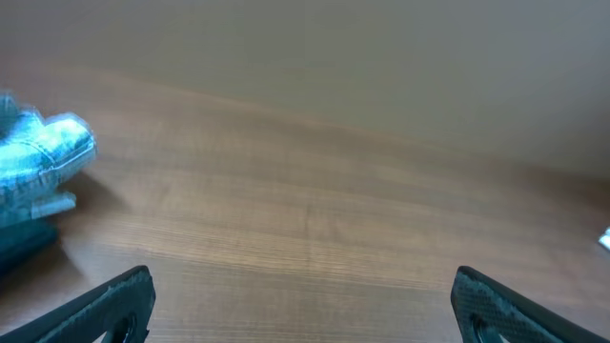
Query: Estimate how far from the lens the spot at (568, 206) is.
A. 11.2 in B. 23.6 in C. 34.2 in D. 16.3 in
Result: B
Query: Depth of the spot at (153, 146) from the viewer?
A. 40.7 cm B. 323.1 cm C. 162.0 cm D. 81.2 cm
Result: A
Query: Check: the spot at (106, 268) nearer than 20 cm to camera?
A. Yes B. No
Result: B
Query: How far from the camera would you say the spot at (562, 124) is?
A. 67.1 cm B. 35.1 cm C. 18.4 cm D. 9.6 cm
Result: A
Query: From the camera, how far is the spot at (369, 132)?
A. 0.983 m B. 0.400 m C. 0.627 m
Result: C
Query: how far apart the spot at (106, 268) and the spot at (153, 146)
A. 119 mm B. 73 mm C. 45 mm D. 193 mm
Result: D
